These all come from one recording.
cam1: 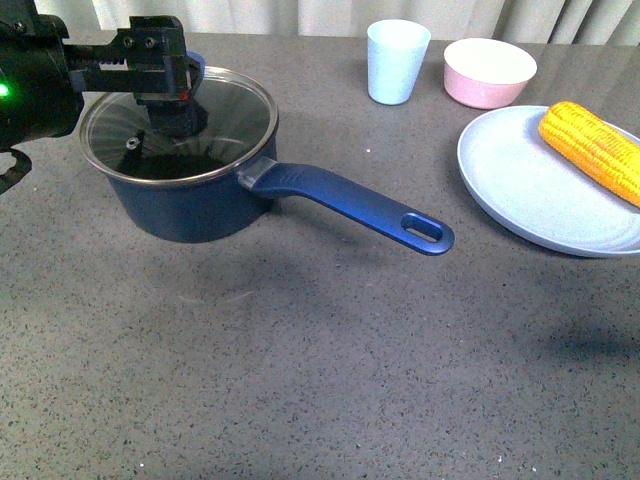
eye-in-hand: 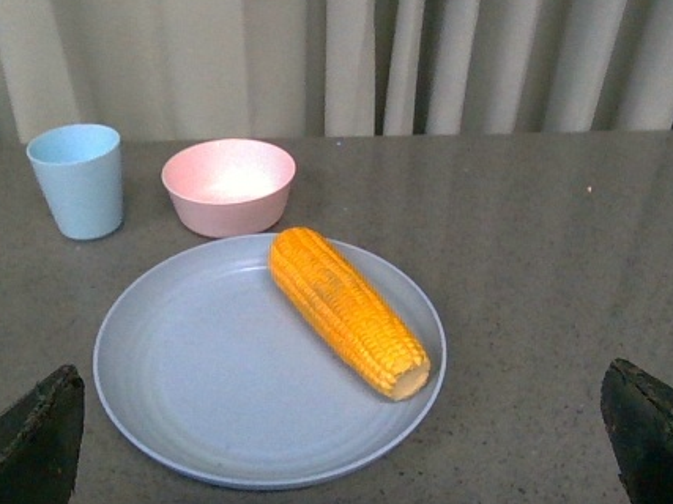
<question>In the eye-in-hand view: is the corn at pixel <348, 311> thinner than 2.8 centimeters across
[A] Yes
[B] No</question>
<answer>B</answer>
